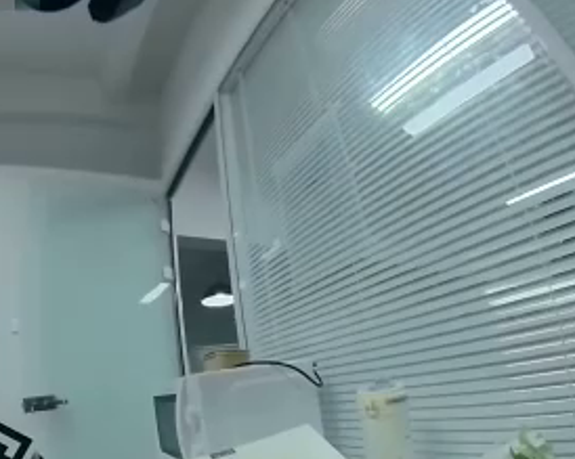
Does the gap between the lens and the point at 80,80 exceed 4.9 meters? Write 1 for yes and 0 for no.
0
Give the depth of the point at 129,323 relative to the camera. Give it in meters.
The camera sees the point at 129,323 at a depth of 1.63 meters.
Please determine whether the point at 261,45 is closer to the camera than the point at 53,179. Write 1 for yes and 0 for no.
1
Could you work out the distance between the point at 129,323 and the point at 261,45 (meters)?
The segment joining the point at 129,323 and the point at 261,45 has a length of 1.56 meters.
